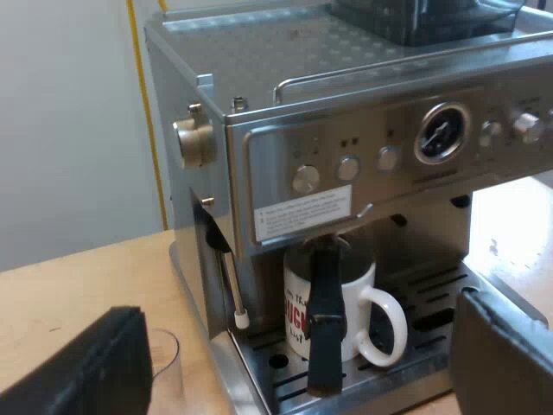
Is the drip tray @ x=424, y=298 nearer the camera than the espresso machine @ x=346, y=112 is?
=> No.
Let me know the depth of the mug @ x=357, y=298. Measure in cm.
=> 44.3 cm.
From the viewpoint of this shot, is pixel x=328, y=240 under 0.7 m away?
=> Yes.
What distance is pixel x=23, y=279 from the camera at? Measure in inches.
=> 26.7 in.
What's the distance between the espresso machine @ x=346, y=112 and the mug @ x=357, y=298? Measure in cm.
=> 18.4 cm.
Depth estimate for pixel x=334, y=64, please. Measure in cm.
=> 35.8 cm.
